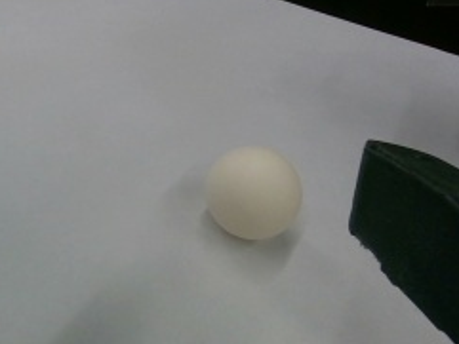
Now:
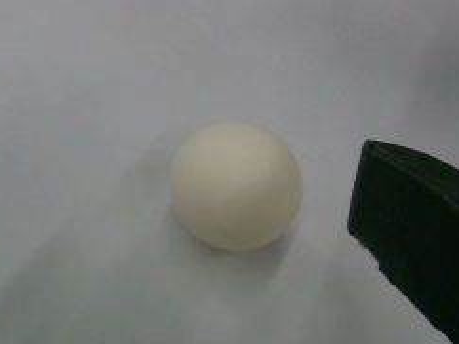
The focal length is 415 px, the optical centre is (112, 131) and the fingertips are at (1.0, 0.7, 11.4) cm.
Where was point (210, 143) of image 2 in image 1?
[235, 157]
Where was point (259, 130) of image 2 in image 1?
[272, 152]
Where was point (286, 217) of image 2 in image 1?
[291, 215]
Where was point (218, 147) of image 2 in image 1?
[242, 160]
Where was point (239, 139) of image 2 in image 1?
[257, 156]
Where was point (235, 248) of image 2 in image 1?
[255, 237]
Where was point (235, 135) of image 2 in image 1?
[254, 154]
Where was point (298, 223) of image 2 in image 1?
[302, 231]
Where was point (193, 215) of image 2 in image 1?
[224, 210]
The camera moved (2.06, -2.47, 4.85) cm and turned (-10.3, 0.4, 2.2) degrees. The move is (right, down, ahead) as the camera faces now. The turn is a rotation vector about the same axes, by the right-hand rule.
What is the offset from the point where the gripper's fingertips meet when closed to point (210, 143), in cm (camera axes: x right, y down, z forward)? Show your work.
Match in image 1: (235, 157)
Lens distortion: small
Corrected for the turn = (235, 157) rotated by (10.3, -0.4, -2.2) degrees = (232, 77)
Parallax in y = 77 - 143 = -66 px
Pixels from centre = 77 - 131 = -54 px
Depth = (focal length * move down - pixels from centre * move ahead) / parallax = (415 * (-2.47) - (-54) * 4.85) / (-66) = (-1025.05 - (-261.9)) / (-66) = -763.15 / (-66) = 11.6 cm
Right of the camera = (x - centre x) * depth / focal length = (210 - 112) * 11.6 / 415 = 2.7 cm
Down from the camera = (y - centre y) * depth / focal length = (143 - 131) * 11.6 / 415 = 0.3 cm
From the fingertips = (right, down, depth) - fingertips = (2.7, 0.3, 11.6) - (1.0, 0.7, 11.4) = (1.7, -0.4, 0.2) cm
If I closed now, would that point be between the fingertips? yes
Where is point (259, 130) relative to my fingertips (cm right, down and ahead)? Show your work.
Match in image 1: (272, 152)
Lens distortion: small
Corrected for the turn = (272, 152) rotated by (10.3, -0.4, -2.2) degrees = (269, 71)
Parallax in y = 71 - 130 = -59 px
Pixels from centre = 71 - 131 = -60 px
Depth = (focal length * move down - pixels from centre * move ahead) / parallax = (415 * (-2.47) - (-60) * 4.85) / (-59) = (-1025.05 - (-291)) / (-59) = -734.05 / (-59) = 12.4 cm
Right of the camera = (x - centre x) * depth / focal length = (259 - 112) * 12.4 / 415 = 4.4 cm
Down from the camera = (y - centre y) * depth / focal length = (130 - 131) * 12.4 / 415 = 0.0 cm
From the fingertips = (right, down, depth) - fingertips = (4.4, 0.0, 12.4) - (1.0, 0.7, 11.4) = (3.4, -0.7, 1.0) cm
If I closed now, would that point be between the fingertips? maybe
